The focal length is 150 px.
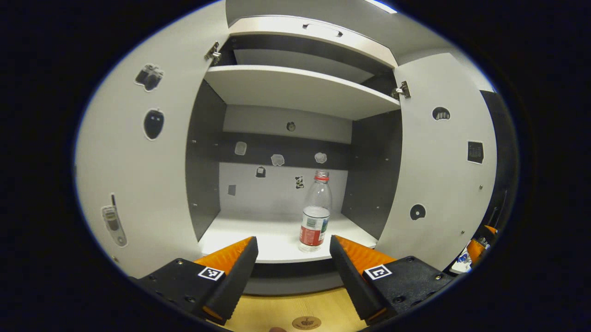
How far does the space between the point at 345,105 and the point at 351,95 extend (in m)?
0.081

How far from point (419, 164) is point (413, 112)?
15.0 cm

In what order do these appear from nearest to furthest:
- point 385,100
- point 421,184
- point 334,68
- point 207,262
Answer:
point 207,262
point 421,184
point 385,100
point 334,68

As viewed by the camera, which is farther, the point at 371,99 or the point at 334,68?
the point at 334,68

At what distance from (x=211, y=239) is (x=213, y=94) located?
0.437 metres

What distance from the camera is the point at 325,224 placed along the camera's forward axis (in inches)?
11.54

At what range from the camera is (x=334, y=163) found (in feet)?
1.874

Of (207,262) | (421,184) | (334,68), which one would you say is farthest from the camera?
(334,68)

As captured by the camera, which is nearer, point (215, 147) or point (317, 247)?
point (317, 247)

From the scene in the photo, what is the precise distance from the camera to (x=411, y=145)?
27.7cm

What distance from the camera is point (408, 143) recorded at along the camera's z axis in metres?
0.285

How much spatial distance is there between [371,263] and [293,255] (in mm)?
267

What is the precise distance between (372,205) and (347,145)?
11.67 inches

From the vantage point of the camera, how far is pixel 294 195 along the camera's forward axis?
21.67 inches

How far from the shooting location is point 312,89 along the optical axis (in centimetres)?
32.9

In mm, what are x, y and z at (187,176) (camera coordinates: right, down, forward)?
(-213, 19, 234)

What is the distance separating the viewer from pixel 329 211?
0.982 feet

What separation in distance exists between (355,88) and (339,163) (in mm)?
351

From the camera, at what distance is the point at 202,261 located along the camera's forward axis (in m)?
0.075

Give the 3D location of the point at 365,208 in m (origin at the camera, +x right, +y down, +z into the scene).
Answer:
(0.237, 0.157, 0.443)

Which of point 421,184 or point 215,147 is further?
point 215,147

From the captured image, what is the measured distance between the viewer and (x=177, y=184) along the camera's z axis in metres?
0.180

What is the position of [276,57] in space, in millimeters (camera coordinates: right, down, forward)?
(-64, -435, 374)
